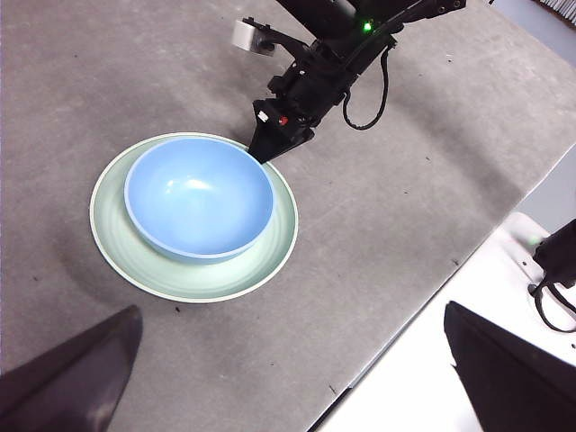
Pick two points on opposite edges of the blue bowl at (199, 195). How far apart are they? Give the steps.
Physical size ≈ 14.1 cm
Edge pixels: (142, 236), (256, 160)
Size in the image = √((256 − 142)² + (236 − 160)²) = 137 px
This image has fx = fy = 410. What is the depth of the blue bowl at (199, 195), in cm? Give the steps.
Depth = focal length × physical size / size in the image = 410 × 14.1 / 137 = 42.2 cm
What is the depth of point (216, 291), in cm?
39.1
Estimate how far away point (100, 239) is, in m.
0.371
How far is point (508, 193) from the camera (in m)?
0.579
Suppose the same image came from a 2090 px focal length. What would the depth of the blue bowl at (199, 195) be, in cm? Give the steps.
Depth = focal length × physical size / size in the image = 2090 × 14.1 / 137 = 215.1 cm
